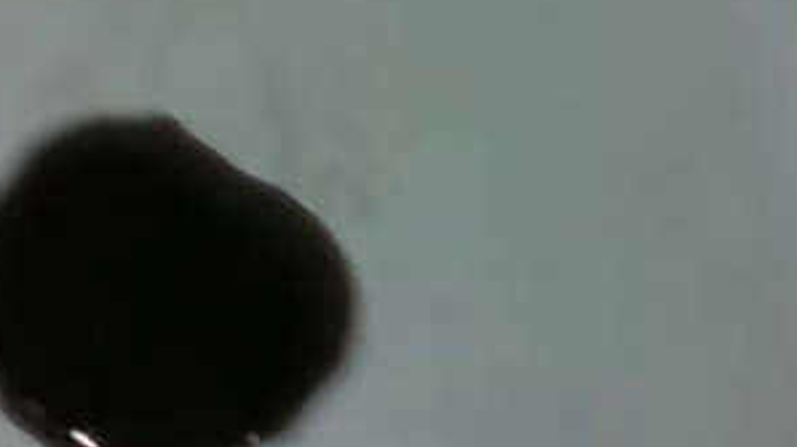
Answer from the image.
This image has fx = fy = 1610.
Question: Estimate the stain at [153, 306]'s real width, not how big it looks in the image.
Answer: about 5 centimeters

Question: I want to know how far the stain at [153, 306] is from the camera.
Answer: about 20 centimeters

